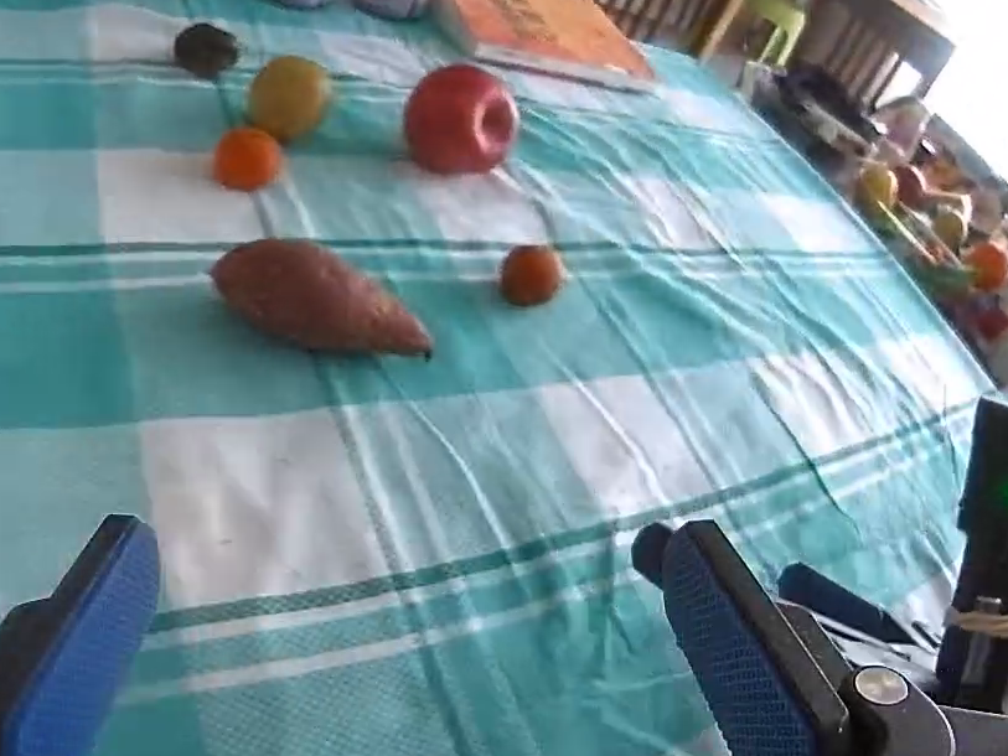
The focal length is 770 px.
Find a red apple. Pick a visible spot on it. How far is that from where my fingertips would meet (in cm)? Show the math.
Where the fingertips would meet: at (403, 520), depth ≈ 13.1 cm
Red apple: at (460, 119), depth ≈ 42.7 cm
Forward = object depth - fingertip depth = 42.7 - 13.1 = 29.6 cm
Right of the fingertips ≈ 3.2 cm
Down from the fingertips ≈ -15.0 cm
Total distance = √(forward² + right² + down²) = √(29.6² + 3.2² + (-15.0)²) = 33.3 cm
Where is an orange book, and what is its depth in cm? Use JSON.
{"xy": [547, 30], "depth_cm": 65.3}
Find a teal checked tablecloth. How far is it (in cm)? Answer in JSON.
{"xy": [479, 495], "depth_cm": 29.8}
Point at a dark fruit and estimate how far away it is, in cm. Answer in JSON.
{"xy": [206, 48], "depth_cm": 44.4}
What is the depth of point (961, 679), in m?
0.145
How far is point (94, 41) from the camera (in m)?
0.446
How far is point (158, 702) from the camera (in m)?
0.202
